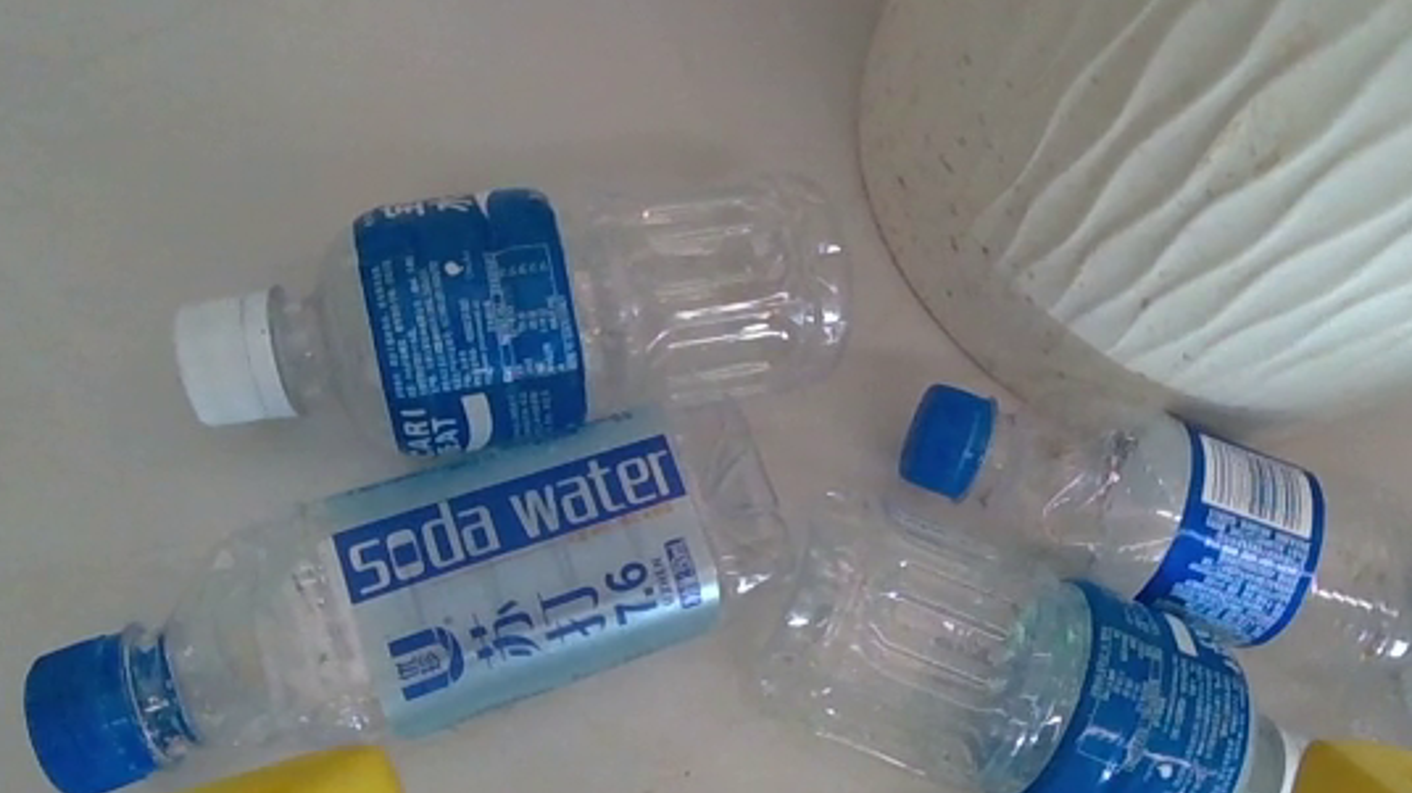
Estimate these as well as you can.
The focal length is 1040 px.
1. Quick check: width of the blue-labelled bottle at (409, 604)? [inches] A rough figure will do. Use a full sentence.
To grasp the blue-labelled bottle at (409, 604), the gripper must open about 2 in.
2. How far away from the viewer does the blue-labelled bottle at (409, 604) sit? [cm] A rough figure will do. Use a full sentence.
The blue-labelled bottle at (409, 604) has a depth from the camera of 22 cm.
